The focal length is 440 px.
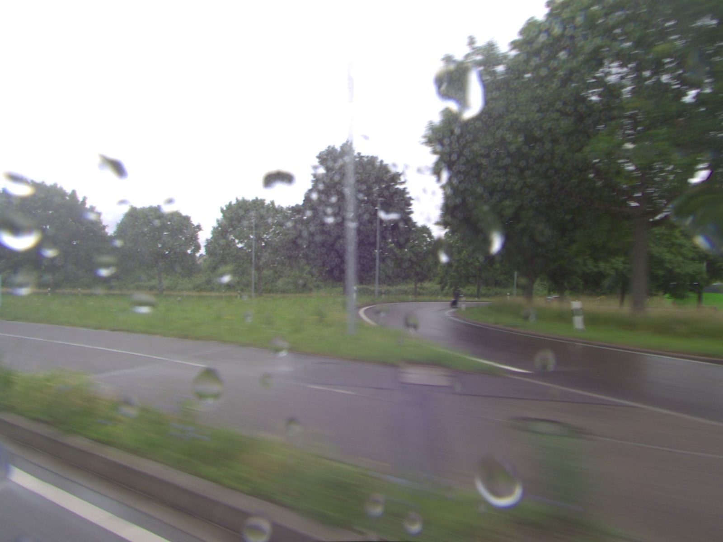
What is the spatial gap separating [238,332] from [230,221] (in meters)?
48.1

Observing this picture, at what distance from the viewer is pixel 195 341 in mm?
8933

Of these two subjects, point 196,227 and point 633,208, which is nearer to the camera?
point 633,208

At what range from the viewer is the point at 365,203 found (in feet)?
156

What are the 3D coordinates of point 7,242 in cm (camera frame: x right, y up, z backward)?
(-3575, 274, -4524)

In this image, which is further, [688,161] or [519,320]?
[519,320]

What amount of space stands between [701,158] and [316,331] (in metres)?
10.2

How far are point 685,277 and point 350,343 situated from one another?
5079 cm

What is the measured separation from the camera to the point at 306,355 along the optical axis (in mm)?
7810

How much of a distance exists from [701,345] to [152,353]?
13408 mm

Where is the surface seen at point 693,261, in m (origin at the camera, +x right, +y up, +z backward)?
(37.11, 1.03, -49.24)

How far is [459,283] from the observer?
227 feet

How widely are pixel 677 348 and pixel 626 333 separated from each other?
4.18 metres

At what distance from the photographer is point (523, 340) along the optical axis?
522 inches

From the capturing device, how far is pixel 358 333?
10.2 metres

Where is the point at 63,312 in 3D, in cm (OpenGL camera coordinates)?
(-971, -130, -1449)

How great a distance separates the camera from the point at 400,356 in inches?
313

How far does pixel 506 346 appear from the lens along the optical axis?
38.1 ft

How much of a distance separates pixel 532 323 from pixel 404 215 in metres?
24.6

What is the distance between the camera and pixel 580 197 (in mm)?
17191

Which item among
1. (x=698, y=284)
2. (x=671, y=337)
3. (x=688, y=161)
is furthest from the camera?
(x=698, y=284)

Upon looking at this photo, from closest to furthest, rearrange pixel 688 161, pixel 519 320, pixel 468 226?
1. pixel 688 161
2. pixel 519 320
3. pixel 468 226

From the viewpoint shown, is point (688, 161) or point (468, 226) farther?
point (468, 226)
